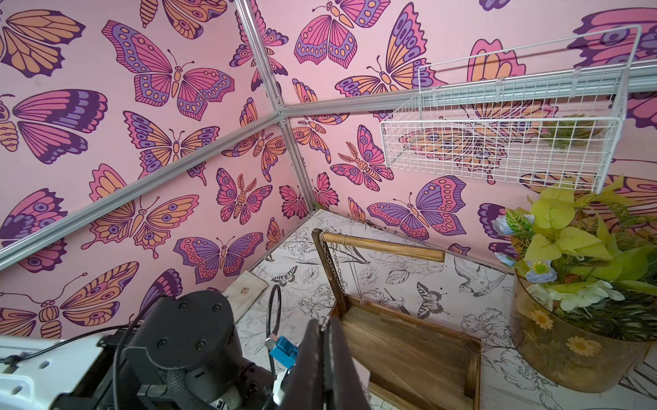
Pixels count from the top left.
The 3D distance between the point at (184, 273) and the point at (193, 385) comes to 66.3 cm.
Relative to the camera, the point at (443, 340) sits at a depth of 47.3 cm.
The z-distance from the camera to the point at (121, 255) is 60.5 cm.
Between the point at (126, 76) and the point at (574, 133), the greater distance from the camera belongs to the point at (126, 76).
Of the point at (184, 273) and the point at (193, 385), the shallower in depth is the point at (193, 385).
